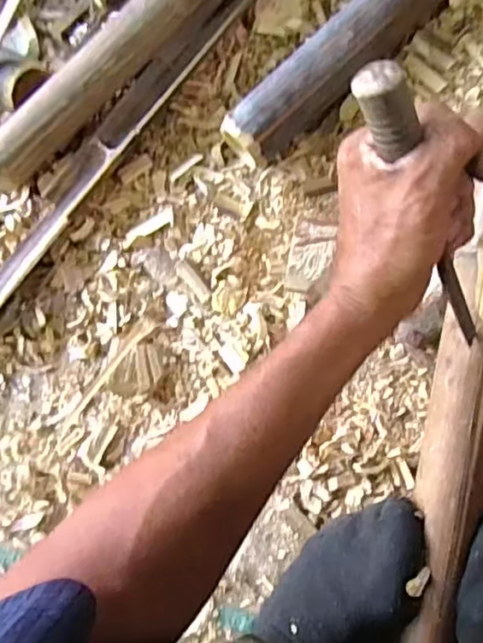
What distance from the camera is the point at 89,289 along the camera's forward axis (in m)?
0.596

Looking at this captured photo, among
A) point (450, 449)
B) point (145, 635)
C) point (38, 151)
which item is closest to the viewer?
point (145, 635)

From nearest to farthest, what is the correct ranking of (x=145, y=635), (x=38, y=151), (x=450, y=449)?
(x=145, y=635) → (x=450, y=449) → (x=38, y=151)

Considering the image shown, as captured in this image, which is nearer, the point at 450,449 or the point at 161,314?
the point at 450,449

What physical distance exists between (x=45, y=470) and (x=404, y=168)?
0.443 meters

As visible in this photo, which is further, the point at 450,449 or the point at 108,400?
the point at 108,400

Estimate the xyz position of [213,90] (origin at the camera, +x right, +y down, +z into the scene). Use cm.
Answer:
(-2.5, -23.0, 59.4)

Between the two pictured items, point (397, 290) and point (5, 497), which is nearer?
point (397, 290)

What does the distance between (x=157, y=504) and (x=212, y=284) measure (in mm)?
296

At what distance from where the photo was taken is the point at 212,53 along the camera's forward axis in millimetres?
591

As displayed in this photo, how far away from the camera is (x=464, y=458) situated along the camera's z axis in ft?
1.505

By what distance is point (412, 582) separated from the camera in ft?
1.510

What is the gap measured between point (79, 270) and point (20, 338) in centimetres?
8.4

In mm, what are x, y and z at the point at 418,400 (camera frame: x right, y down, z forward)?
(164, 71, 542)

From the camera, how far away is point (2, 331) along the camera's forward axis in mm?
604

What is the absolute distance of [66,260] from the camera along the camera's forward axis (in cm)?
60.0

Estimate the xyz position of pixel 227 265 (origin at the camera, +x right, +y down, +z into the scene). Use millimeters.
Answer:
(-9, -55, 573)

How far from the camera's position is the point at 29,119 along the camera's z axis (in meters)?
0.568

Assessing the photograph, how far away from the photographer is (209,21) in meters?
0.580

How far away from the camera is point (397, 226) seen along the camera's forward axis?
303 millimetres

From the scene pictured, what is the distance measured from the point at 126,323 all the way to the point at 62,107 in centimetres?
20.4

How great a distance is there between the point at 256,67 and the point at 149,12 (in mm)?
110

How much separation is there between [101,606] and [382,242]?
21.7 centimetres
